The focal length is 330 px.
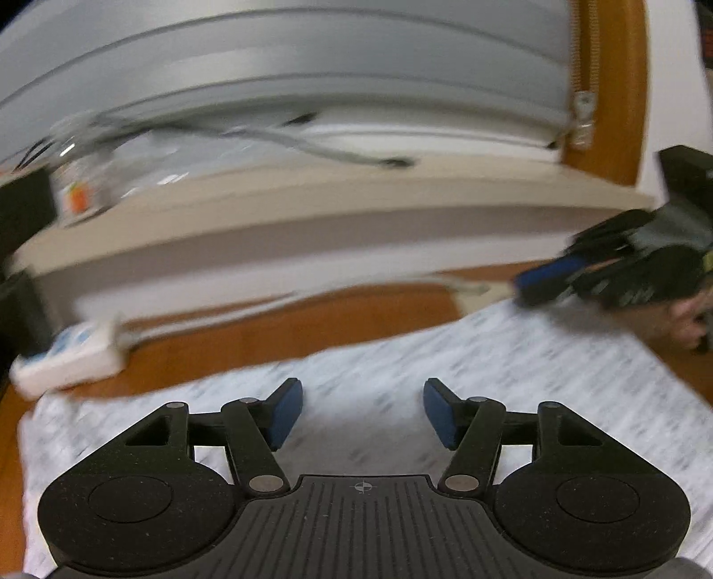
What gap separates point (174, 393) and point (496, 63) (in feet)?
1.498

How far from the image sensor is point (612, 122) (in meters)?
0.312

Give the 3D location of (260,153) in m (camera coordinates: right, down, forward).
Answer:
(-0.094, -0.133, 0.269)

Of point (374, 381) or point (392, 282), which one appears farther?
point (392, 282)

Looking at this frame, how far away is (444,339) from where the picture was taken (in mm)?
224

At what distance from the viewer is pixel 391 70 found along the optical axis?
0.936 feet

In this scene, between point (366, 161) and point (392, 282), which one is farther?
point (392, 282)

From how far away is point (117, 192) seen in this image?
0.224 metres

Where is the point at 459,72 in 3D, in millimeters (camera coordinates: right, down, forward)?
(105, -259, 302)

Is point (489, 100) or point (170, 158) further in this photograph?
point (489, 100)

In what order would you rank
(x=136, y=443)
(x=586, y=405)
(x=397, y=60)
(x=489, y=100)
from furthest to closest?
(x=489, y=100) → (x=397, y=60) → (x=586, y=405) → (x=136, y=443)

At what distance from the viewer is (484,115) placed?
35.1 cm

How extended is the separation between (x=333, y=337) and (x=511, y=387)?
0.134 m

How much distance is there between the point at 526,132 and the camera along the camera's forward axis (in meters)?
0.382

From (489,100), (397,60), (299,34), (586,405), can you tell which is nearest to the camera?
(586,405)

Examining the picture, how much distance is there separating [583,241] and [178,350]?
332 mm

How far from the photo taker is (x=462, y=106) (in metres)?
0.328

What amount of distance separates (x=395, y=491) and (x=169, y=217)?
0.220m

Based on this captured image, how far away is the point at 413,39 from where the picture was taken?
27.1 cm

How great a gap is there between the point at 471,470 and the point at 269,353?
196 mm

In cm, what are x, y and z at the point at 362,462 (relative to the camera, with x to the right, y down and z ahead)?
(-0.2, 7.5, 14.6)

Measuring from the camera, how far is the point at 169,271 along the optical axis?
25.8 centimetres

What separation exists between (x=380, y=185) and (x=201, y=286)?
176 millimetres
